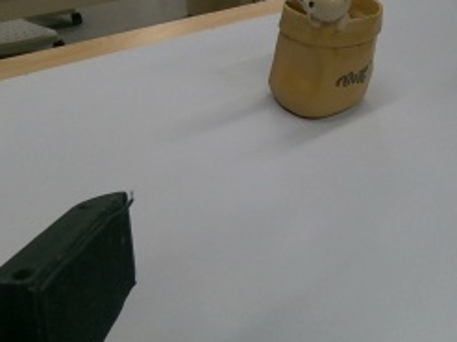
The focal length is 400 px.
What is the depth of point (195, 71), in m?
0.384
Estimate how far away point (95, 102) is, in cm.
33.7
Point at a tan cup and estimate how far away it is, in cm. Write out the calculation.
Location: (324, 54)
Edges: (275, 44), (372, 63)
Size in pixels = √((372 − 275)² + (63 − 44)²) = 99 px
Actual size ≈ 7.6 cm
Depth = focal length × actual size / size in pixels = 400 × 7.6 / 99 = 30.7 cm
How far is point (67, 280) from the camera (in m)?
0.062
